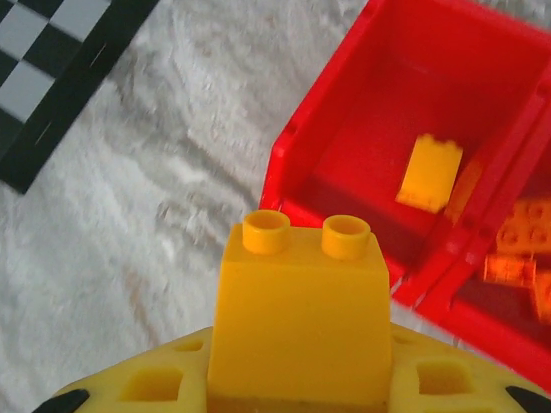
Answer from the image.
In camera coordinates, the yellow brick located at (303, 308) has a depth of 6.9 cm.
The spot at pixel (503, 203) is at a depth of 20.2 cm.
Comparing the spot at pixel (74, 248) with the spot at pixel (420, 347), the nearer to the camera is the spot at pixel (420, 347).
